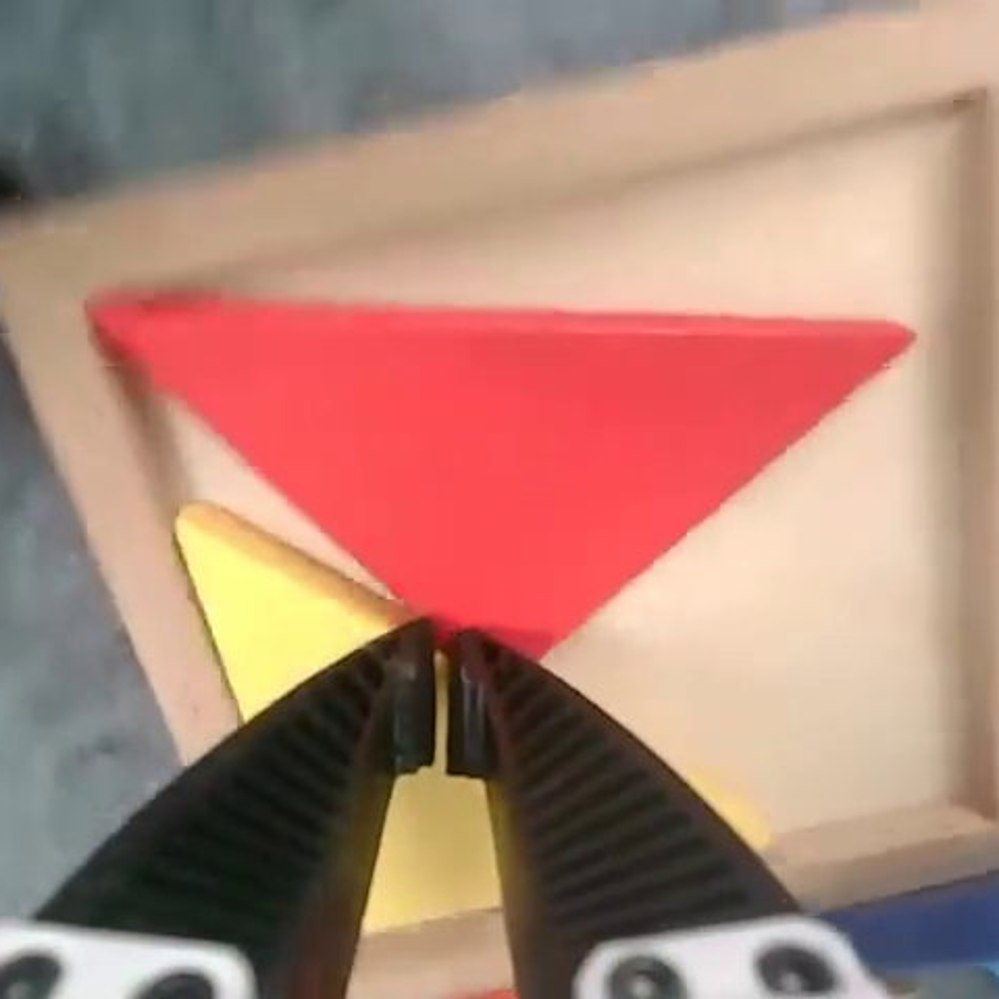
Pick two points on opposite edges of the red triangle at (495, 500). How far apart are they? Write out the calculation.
Physical span: about 4.3 cm
Endpoints: (491, 630), (502, 312)
Span in the image = sqrt((502 - 491)^2 + (630 - 312)^2) = 318 px
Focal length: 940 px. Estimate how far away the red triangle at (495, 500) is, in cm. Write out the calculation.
Depth = focal length * physical span / span in the image = 940 * 4.3 / 318 = 12.7 cm
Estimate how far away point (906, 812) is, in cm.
15.0
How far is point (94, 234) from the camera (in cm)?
10.5
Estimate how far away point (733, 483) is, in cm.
12.3
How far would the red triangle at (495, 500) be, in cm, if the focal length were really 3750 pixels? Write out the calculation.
Depth = focal length * physical span / span in the image = 3750 * 4.3 / 318 = 50.7 cm
